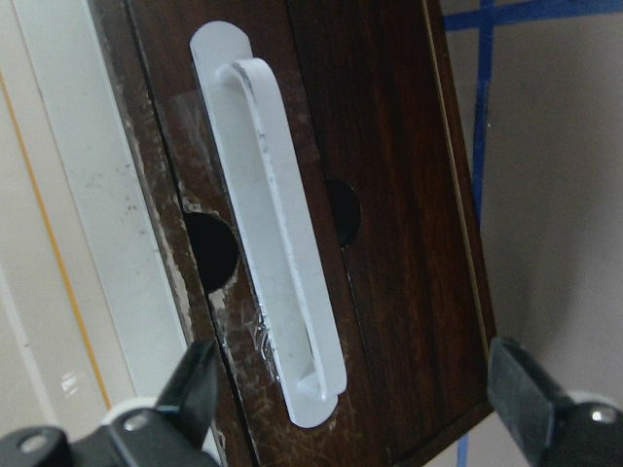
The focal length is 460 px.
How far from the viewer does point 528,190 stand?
10.90 inches

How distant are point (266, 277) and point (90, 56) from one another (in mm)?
122

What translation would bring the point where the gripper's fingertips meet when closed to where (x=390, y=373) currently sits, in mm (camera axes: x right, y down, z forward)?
(31, 46, 114)

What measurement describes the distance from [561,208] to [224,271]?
0.636ft

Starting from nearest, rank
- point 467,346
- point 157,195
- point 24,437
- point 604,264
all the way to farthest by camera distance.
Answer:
point 24,437
point 157,195
point 604,264
point 467,346

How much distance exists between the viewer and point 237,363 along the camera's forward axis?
0.221 m

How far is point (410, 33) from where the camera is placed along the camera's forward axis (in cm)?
27.4

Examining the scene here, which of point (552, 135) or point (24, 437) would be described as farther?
point (552, 135)

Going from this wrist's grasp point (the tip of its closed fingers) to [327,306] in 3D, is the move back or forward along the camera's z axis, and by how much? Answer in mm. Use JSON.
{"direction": "forward", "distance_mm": 48}

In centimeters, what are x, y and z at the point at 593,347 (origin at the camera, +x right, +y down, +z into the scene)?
(16.4, 7.0, 27.2)

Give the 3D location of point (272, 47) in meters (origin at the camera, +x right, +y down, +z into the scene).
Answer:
(-0.024, -0.093, 0.229)

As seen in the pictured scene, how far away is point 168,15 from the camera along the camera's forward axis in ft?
0.664

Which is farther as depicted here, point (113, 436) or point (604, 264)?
point (604, 264)

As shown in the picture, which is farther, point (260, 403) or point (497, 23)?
point (497, 23)

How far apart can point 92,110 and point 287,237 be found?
0.097 metres

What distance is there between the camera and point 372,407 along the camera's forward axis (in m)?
0.265

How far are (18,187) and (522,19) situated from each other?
0.260 metres

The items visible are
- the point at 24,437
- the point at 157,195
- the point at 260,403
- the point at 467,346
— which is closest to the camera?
the point at 24,437

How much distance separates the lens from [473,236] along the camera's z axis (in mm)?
305

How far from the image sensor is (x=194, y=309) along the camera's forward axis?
208 mm

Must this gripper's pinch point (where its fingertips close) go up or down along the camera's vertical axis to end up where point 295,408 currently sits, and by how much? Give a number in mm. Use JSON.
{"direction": "down", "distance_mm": 52}

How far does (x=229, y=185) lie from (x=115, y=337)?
3.29 inches

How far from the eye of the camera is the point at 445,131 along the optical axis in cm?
29.0

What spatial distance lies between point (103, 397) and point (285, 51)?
185 mm

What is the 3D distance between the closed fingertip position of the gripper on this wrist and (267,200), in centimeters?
8.3

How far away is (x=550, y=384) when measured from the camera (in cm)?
11.2

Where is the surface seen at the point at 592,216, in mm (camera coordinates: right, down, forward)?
(151, -8, 251)
